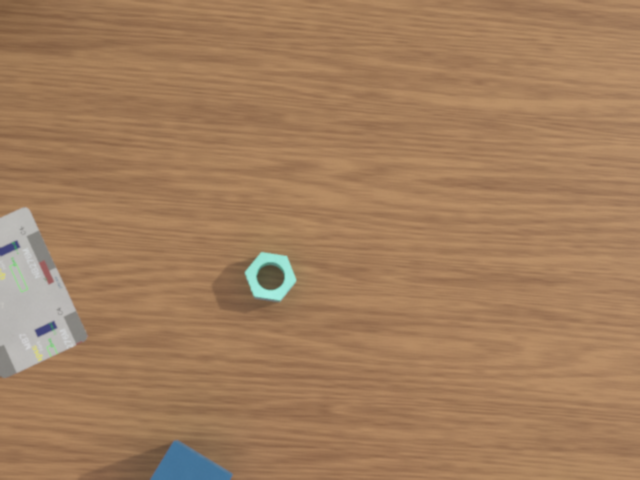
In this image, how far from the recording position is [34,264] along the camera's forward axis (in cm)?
75.6

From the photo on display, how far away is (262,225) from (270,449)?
5.12 inches

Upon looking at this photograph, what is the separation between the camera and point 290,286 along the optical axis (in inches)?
29.48

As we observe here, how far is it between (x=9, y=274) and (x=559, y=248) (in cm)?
32.2

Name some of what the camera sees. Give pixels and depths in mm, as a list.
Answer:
- nut [277,262]: 750 mm

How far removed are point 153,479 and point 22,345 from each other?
114mm

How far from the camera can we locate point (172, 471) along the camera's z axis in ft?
2.325

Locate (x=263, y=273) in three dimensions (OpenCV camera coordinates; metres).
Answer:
(-0.033, 0.020, 0.763)

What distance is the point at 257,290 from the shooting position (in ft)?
2.453

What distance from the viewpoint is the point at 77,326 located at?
75.2 cm

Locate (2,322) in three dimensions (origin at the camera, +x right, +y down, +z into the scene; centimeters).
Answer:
(-18.2, 4.7, 75.0)

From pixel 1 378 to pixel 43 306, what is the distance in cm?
4.7

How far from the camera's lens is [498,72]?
2.584 feet

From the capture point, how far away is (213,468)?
710mm

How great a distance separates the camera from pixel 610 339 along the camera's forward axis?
768mm
